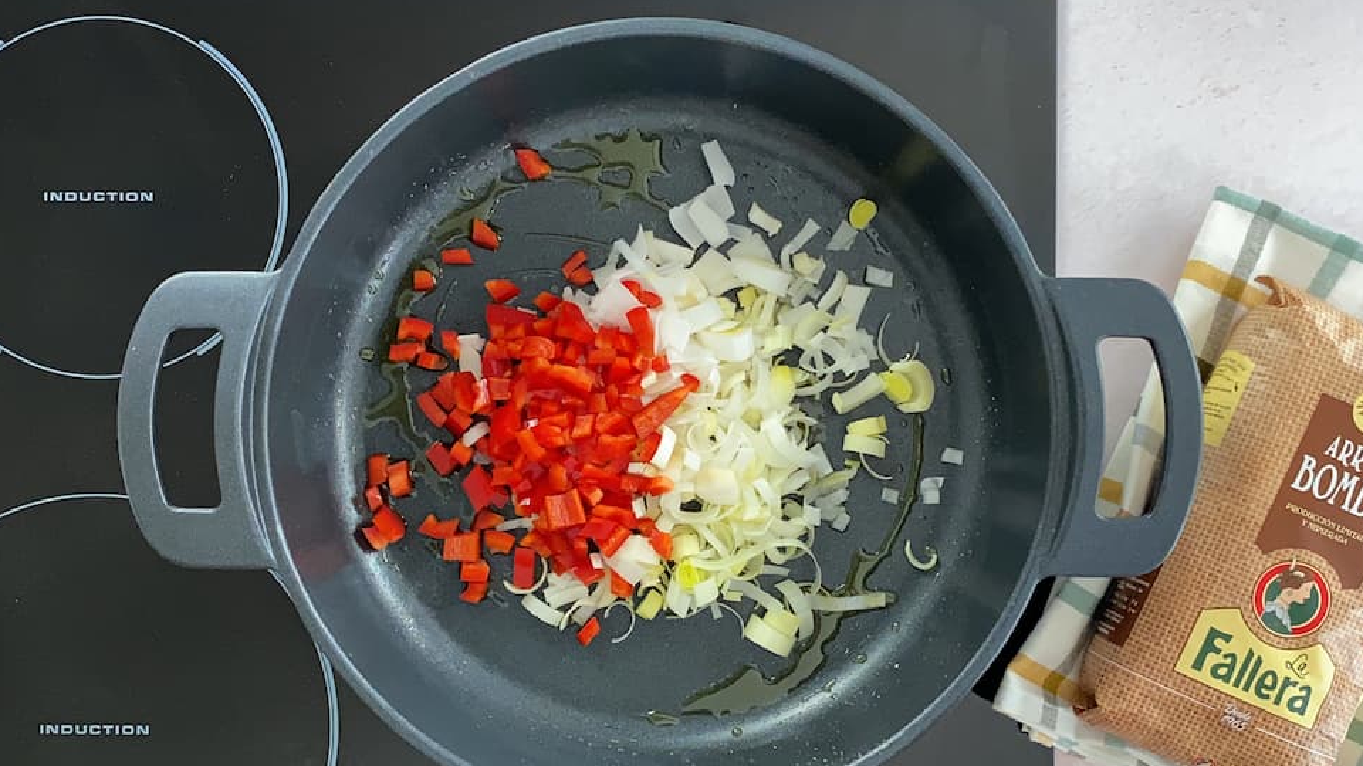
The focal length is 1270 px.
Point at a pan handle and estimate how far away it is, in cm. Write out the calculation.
Position in the image: (1177, 446)
Edge pixels: (1126, 280), (1126, 572)
Apparent size = 572 - 280 = 292 px
True size ~ 10.4 cm
Distance = focal length * true size / apparent size = 1270 * 10.4 / 292 = 45.2 cm
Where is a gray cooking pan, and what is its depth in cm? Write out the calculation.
Position in the image: (665, 667)
Edge pixels: (119, 412), (1193, 429)
Apparent size = sqrt((1193 - 119)**2 + (429 - 412)**2) = 1074 px
True size ~ 45.2 cm
Distance = focal length * true size / apparent size = 1270 * 45.2 / 1074 = 53.4 cm
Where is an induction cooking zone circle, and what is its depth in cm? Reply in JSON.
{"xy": [90, 186], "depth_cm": 51.3}
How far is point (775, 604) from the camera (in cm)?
53.6
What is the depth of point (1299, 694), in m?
0.472
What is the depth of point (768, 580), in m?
0.537
